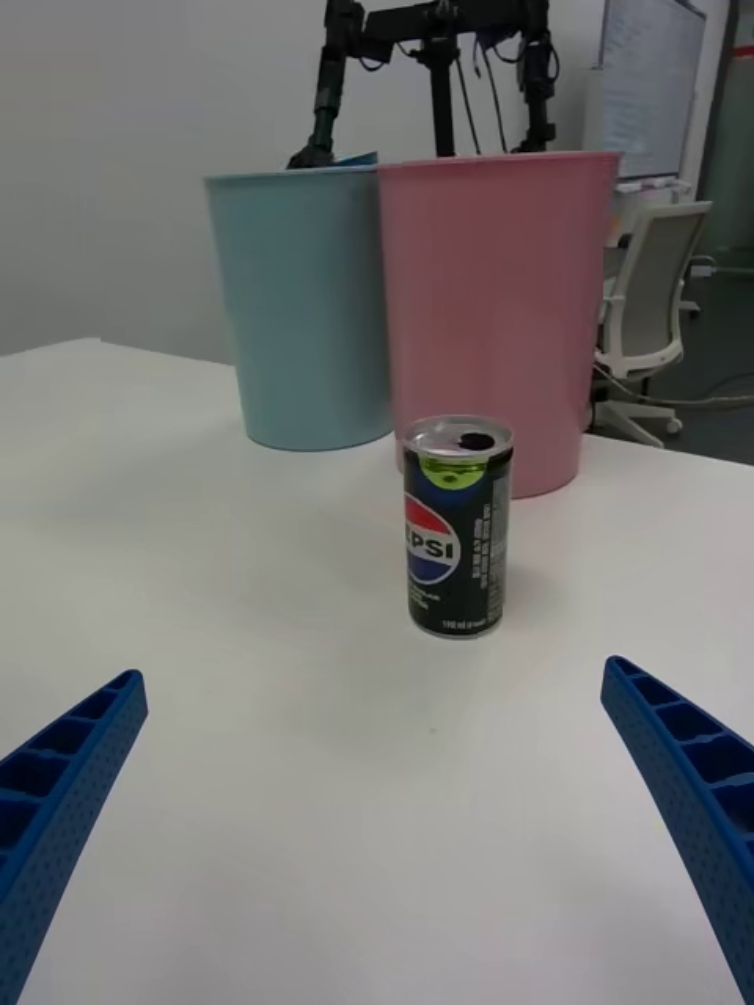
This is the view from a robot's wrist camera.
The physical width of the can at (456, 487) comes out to five centimetres.
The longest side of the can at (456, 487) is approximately eleven centimetres.
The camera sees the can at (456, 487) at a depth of twenty-eight centimetres.
